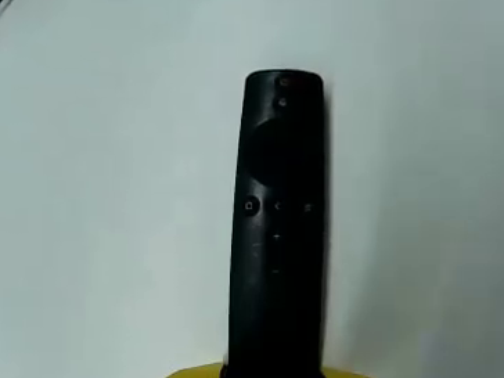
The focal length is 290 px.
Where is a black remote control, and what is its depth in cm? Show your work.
Position in the image: (277, 267)
Edges: (233, 235), (324, 239)
Apparent size = √((324 - 233)² + (239 - 235)²) = 91 px
True size ≈ 3.6 cm
Depth = focal length × true size / apparent size = 290 × 3.6 / 91 = 11.5 cm
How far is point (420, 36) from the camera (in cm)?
14.2
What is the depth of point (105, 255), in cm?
13.6
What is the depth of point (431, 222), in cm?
12.9
